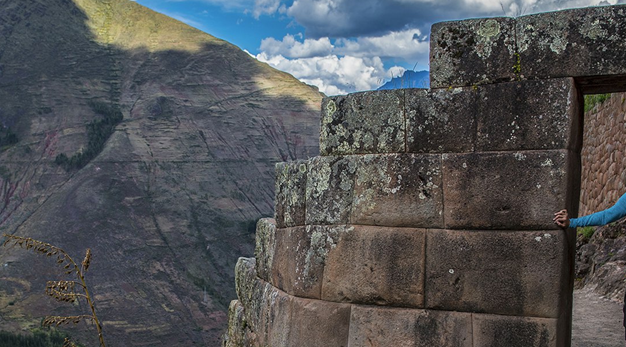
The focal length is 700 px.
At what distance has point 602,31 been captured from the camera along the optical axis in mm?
5934

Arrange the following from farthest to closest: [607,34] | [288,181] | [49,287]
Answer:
1. [288,181]
2. [607,34]
3. [49,287]

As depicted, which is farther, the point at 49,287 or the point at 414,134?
the point at 414,134

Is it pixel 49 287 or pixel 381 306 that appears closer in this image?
pixel 49 287

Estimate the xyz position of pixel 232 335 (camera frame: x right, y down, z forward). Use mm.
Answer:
(-1137, 2303, 9850)

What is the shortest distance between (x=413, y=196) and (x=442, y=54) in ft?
4.26

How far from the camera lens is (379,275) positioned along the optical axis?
21.2 feet

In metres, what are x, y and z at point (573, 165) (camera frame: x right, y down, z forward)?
(2.29, -0.07, 6.32)

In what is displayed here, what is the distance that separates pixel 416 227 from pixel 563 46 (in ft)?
6.47

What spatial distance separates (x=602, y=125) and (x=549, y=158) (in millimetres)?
11354

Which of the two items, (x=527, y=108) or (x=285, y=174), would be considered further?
(x=285, y=174)

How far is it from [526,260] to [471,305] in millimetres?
615

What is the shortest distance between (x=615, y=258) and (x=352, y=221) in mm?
7586

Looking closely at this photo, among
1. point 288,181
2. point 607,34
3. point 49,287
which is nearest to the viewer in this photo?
point 49,287

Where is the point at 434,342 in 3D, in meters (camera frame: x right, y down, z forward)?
(1.08, 1.50, 6.23)

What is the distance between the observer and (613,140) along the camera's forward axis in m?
15.2

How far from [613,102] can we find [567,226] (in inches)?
418

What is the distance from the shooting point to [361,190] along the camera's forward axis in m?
6.65

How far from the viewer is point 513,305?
6042 mm

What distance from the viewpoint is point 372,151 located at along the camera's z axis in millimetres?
6671

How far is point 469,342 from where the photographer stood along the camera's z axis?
6141 mm

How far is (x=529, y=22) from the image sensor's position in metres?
6.16

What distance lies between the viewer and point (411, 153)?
6.51 metres
